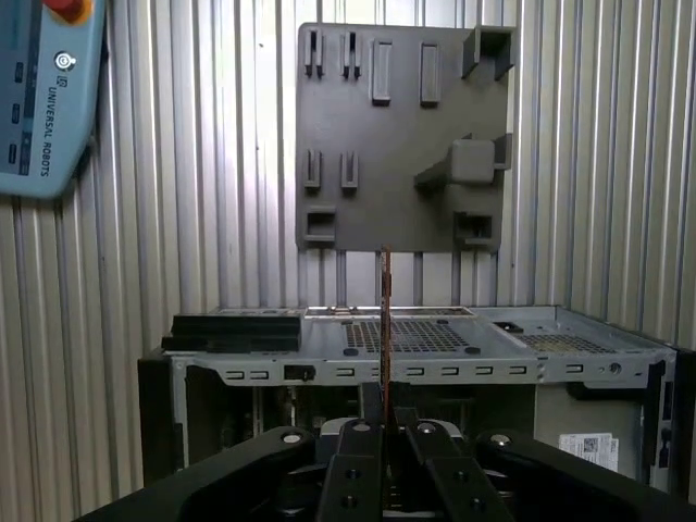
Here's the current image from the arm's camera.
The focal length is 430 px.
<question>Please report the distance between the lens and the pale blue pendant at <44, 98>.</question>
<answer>Around 37.7 cm.</answer>
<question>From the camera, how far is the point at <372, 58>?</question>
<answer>Around 40.7 cm.</answer>
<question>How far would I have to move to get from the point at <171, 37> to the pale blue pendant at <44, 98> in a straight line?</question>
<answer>Roughly 12.7 cm.</answer>
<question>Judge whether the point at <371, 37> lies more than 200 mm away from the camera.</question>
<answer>yes</answer>
